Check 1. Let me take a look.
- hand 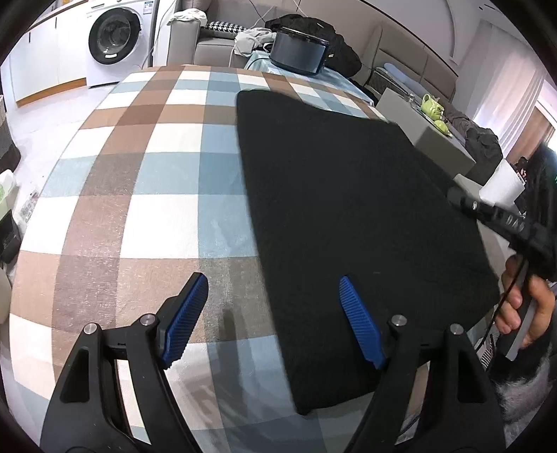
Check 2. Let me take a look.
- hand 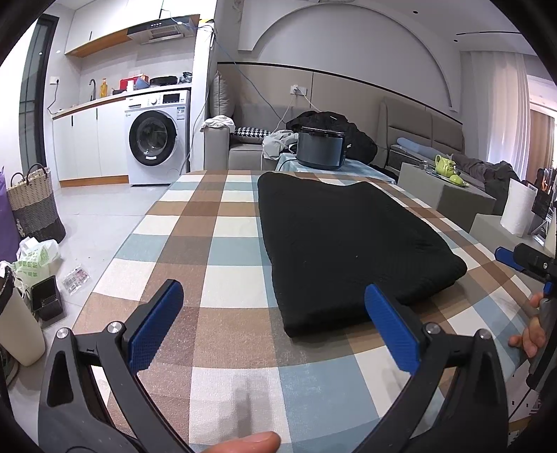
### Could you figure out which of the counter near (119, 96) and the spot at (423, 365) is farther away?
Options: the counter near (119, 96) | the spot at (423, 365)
the counter near (119, 96)

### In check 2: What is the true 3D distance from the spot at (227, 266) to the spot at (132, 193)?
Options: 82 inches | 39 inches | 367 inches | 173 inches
82 inches

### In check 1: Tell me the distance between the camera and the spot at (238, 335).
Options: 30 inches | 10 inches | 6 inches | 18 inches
6 inches

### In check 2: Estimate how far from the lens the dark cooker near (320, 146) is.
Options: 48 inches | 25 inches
48 inches

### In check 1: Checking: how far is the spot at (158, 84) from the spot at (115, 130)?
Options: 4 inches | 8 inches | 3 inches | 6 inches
8 inches

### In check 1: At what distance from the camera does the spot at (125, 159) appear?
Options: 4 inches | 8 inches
8 inches

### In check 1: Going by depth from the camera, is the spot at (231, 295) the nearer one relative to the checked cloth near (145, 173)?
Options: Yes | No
Yes

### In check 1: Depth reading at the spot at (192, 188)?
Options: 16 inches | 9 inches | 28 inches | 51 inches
9 inches

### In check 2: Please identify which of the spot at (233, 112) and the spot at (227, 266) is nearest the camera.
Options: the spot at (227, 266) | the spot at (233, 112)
the spot at (227, 266)

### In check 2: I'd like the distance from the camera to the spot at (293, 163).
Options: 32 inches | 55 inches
55 inches

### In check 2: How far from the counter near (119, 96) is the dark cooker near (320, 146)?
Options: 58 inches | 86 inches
86 inches

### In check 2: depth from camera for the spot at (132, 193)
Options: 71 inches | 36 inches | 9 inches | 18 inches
71 inches

